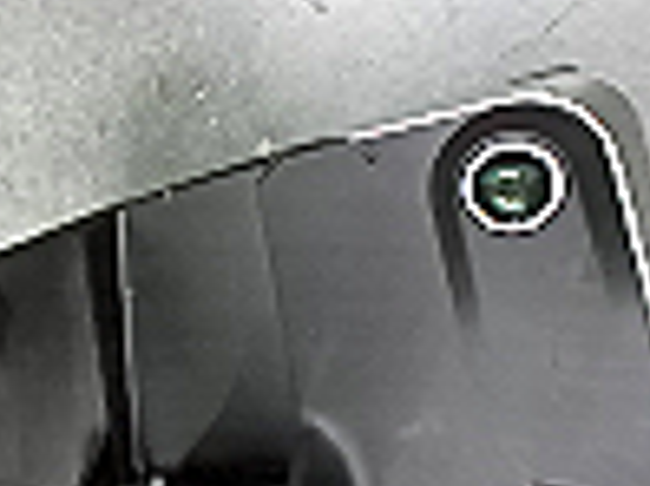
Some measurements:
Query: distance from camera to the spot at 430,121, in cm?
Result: 38.0cm
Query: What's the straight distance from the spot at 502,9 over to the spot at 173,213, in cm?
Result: 38.2cm
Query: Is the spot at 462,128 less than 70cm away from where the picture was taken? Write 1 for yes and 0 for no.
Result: 1
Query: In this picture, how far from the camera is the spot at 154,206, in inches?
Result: 21.3in
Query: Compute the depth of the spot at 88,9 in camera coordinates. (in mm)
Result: 795mm
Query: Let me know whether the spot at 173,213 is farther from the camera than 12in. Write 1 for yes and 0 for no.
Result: 1
